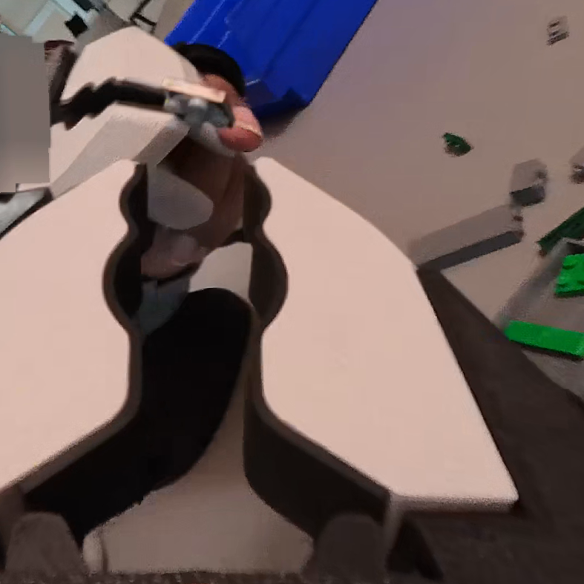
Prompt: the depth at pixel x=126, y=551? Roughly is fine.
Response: 0.32 metres

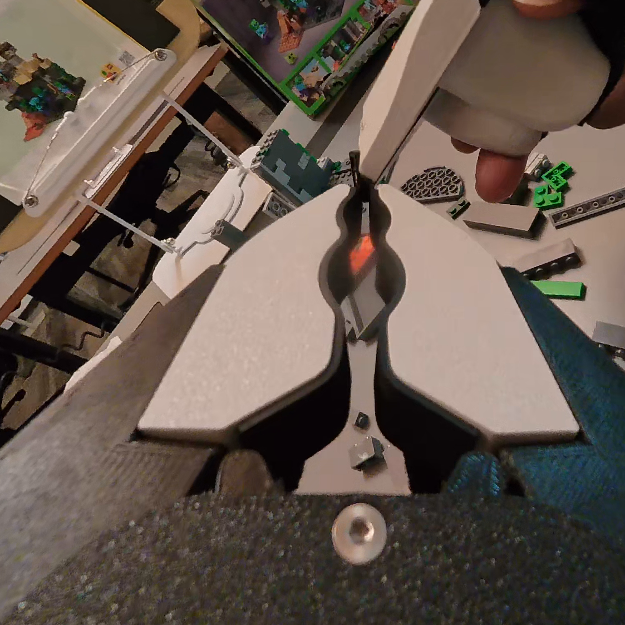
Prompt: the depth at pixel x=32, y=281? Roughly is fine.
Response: 1.54 metres

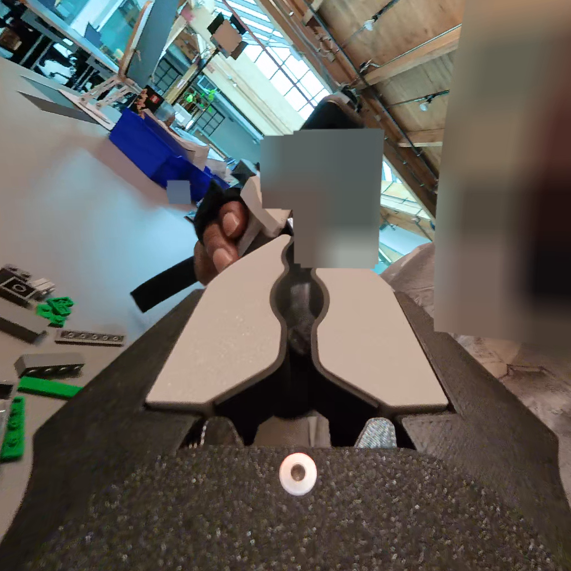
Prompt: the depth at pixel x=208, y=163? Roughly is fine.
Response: 1.35 metres

